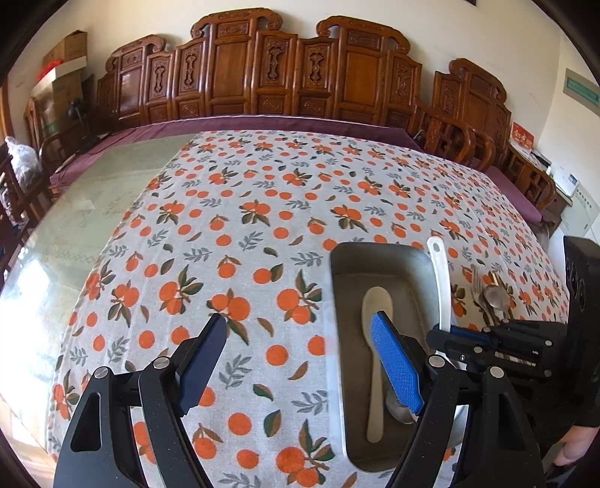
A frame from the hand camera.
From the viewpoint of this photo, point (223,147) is 48.3 centimetres away.
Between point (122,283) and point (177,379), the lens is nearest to point (177,379).
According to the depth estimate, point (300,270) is 26.9 centimetres from the camera.
